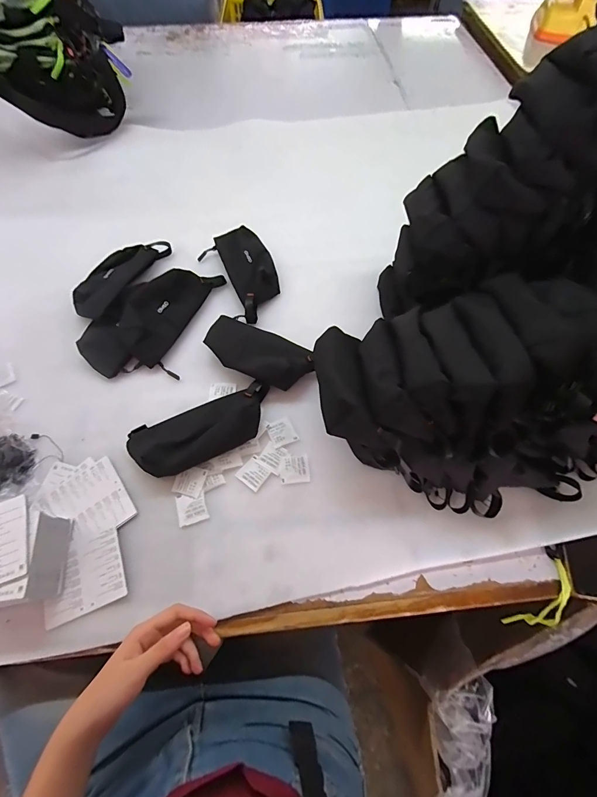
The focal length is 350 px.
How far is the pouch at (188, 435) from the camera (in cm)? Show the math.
Endpoints: (126, 448), (268, 391)
Physical size ≈ 21.9 cm
Size in the image = √((268 − 126)² + (448 − 391)²) = 153 px
Depth = focal length × physical size / size in the image = 350 × 21.9 / 153 = 50.1 cm
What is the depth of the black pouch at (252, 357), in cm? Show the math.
Endpoints: (211, 326), (313, 371)
Physical size ≈ 18.2 cm
Size in the image = √((313 − 211)² + (371 − 326)²) = 111 px
Depth = focal length × physical size / size in the image = 350 × 18.2 / 111 = 57.4 cm
